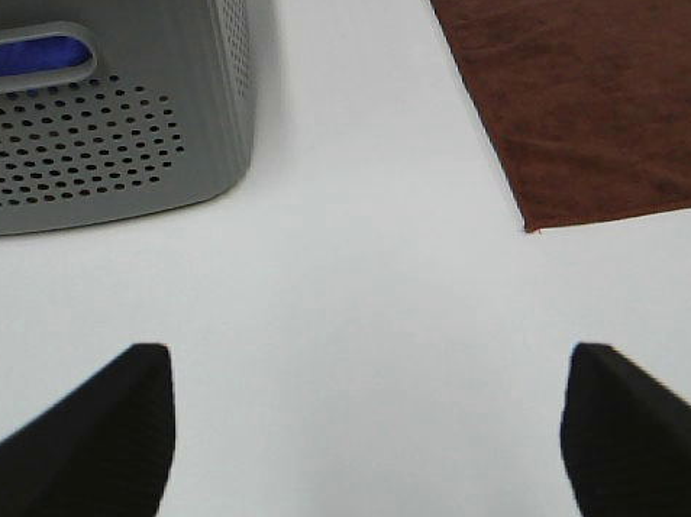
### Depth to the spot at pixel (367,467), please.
~14.6 in

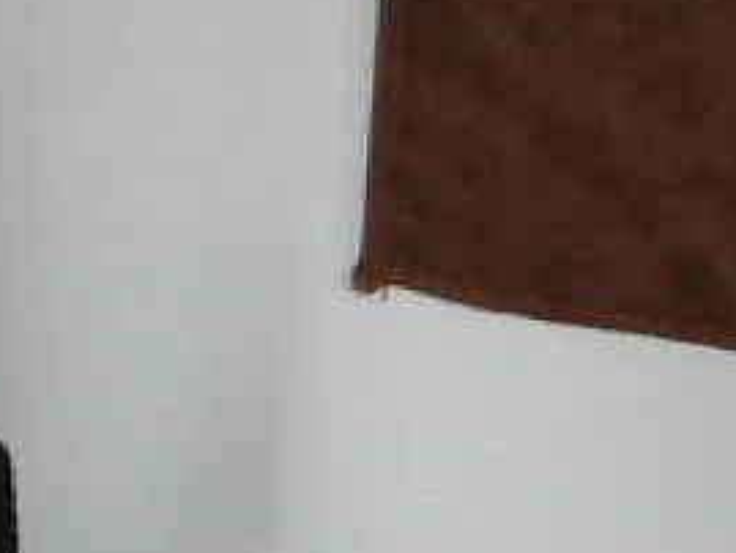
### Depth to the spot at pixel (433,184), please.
~13.1 in

